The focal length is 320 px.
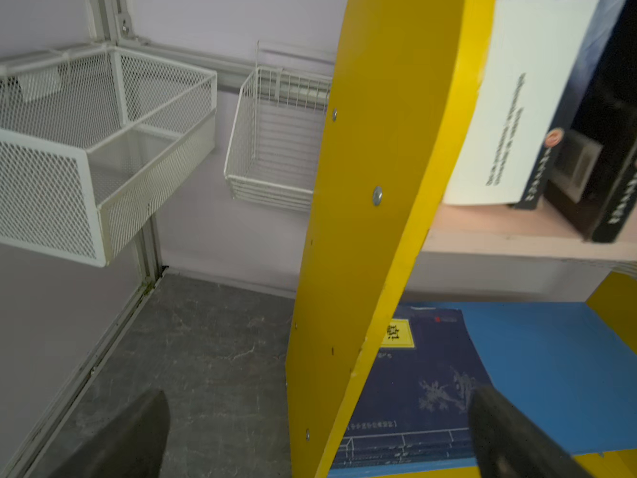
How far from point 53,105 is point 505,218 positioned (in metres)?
0.449

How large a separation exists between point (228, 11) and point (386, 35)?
337 millimetres

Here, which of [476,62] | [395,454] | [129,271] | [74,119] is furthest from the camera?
[129,271]

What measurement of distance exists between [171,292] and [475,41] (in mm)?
632

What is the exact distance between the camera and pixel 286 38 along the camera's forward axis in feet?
1.417

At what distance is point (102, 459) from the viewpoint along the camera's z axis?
69 millimetres

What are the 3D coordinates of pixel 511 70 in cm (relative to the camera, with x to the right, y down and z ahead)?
(8.2, -6.7, 13.6)

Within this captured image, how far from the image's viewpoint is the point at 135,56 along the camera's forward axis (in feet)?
1.395

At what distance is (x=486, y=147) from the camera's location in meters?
0.155

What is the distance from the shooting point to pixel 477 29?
111mm

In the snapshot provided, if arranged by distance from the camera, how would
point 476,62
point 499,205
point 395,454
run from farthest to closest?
point 395,454, point 499,205, point 476,62

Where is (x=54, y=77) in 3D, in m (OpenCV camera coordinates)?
(-0.290, -0.165, 0.340)

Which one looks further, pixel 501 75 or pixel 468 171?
pixel 468 171

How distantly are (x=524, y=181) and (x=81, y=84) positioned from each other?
47.2 centimetres

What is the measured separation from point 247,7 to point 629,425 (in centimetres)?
68.2

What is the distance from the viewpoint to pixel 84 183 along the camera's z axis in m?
0.229

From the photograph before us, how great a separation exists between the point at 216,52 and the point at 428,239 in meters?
0.435

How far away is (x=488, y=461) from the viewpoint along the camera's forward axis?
0.088 meters

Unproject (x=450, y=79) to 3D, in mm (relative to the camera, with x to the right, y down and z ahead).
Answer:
(49, -55, 118)

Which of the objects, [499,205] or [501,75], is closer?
[501,75]

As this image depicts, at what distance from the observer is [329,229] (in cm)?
29.2

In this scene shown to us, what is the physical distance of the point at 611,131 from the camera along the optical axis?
0.491ft

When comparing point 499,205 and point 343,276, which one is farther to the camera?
point 343,276
